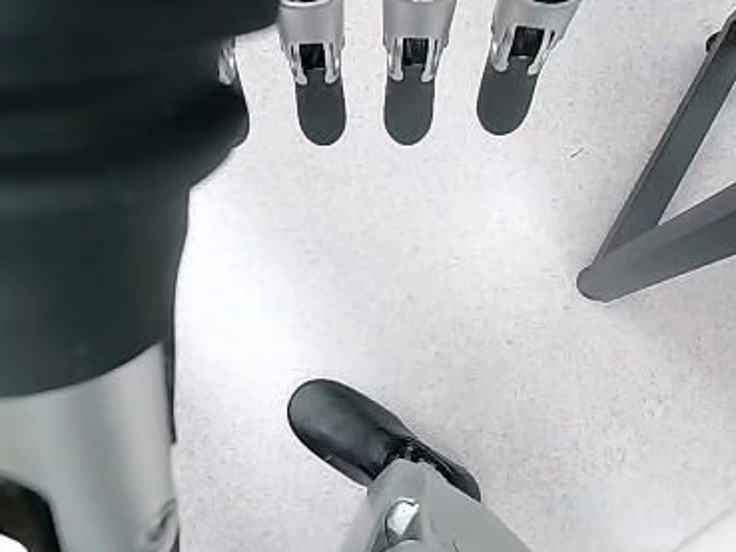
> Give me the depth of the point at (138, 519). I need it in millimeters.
78 millimeters
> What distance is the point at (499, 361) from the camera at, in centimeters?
59.2 centimeters
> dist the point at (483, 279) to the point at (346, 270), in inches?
5.2 inches
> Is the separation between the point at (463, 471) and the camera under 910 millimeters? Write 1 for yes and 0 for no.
1
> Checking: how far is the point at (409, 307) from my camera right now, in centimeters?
59.2 centimeters
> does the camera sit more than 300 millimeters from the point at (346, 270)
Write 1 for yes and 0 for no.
1
